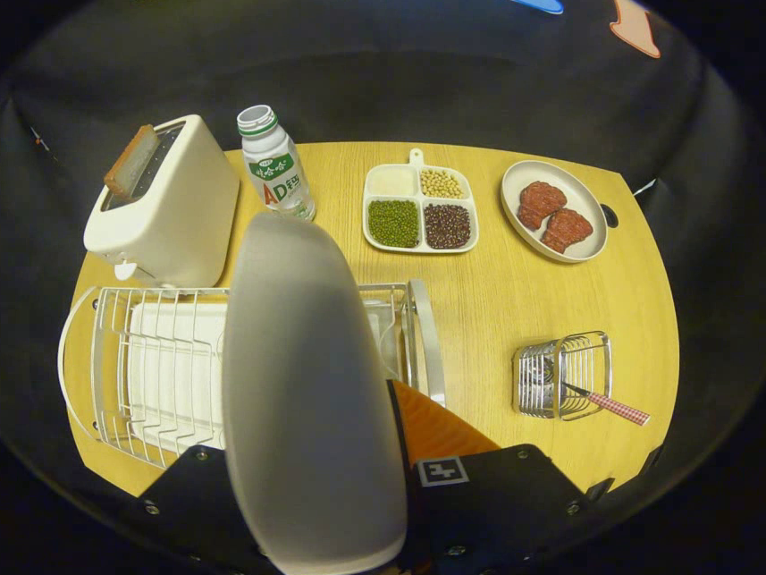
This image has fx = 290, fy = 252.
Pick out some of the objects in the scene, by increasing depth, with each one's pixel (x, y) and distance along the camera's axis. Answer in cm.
1. white toaster: [173, 228], 23.8 cm
2. white bottle: [273, 164], 25.9 cm
3. metal dish rack: [155, 375], 28.5 cm
4. metal dish rack: [603, 367], 28.7 cm
5. brown meat piece: [567, 227], 36.0 cm
6. brown meat piece: [538, 200], 38.2 cm
7. white divided dish: [384, 181], 39.9 cm

